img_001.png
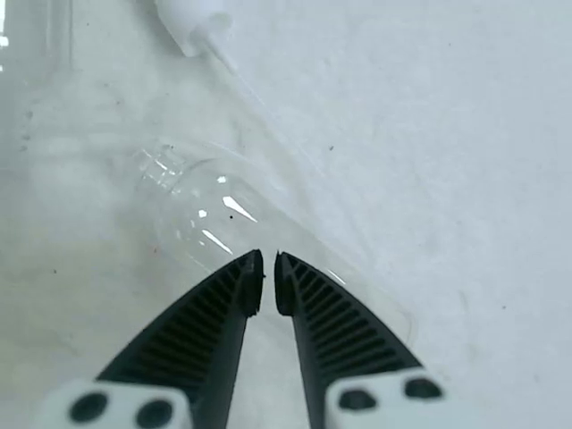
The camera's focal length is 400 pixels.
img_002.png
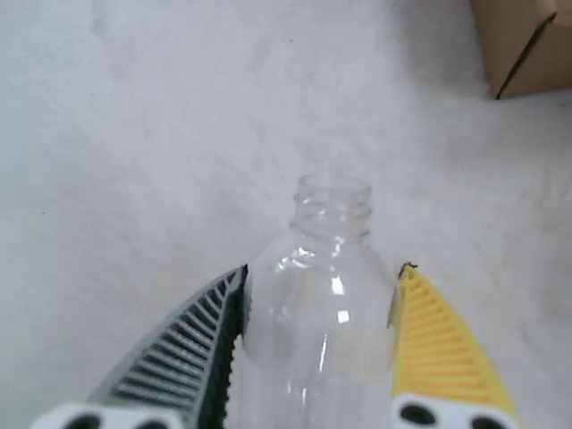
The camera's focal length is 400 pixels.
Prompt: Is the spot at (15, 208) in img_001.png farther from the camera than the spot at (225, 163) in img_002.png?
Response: Nope.

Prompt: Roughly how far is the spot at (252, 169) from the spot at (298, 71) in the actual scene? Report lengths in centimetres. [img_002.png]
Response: 5.4 centimeters.

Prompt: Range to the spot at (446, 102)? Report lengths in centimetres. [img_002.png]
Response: 18.0 centimeters.

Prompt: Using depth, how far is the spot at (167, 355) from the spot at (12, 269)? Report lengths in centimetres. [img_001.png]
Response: 11.0 centimeters.

